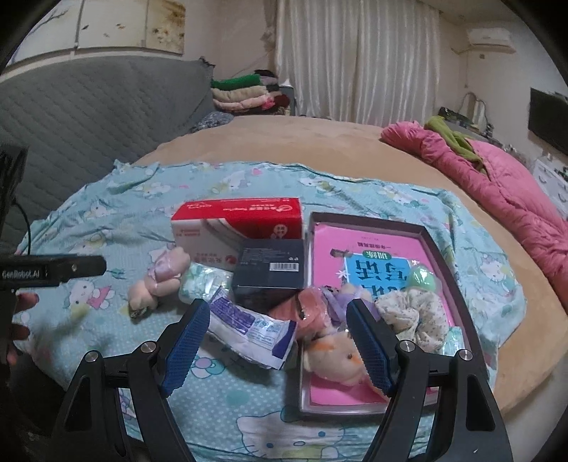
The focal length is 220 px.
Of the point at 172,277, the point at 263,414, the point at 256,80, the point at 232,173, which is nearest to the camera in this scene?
the point at 263,414

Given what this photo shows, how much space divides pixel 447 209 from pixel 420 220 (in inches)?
5.46

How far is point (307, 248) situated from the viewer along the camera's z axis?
310mm

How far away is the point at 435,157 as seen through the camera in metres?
0.745

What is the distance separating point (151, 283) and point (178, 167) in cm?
53.9

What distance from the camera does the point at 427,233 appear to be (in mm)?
337

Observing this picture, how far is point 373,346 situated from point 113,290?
34.4 cm

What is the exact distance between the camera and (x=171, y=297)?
26.4cm

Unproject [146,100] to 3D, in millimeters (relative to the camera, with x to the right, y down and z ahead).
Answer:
(-680, -730, 784)

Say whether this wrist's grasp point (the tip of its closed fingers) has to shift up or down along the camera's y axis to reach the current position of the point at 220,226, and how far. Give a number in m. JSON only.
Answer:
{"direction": "up", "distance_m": 0.057}

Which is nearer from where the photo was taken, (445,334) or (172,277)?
(445,334)

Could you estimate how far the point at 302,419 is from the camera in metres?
0.153

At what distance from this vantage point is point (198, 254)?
290mm

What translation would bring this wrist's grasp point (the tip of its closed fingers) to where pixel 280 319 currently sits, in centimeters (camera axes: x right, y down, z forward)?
(-0.1, 3.7, 7.5)

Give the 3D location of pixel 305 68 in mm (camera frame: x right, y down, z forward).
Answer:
(304, -2139, 2037)

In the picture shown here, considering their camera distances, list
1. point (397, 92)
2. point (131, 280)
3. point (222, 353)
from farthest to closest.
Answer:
point (397, 92) > point (131, 280) > point (222, 353)

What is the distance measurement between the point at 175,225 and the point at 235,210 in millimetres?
85

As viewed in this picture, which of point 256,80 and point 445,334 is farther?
point 256,80

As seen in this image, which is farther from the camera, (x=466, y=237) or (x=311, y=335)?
(x=466, y=237)

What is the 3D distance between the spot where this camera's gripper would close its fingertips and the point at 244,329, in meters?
0.085

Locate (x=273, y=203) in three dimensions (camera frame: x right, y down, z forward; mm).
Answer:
(-9, -53, 293)

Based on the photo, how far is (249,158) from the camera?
68.7cm

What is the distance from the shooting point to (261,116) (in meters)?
1.524

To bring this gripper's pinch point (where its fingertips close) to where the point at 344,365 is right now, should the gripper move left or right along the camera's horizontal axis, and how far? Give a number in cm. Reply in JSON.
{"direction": "right", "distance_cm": 5.6}

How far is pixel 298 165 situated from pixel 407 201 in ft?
1.063

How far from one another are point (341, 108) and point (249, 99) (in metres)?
1.380

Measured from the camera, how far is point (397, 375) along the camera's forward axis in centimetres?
6.1
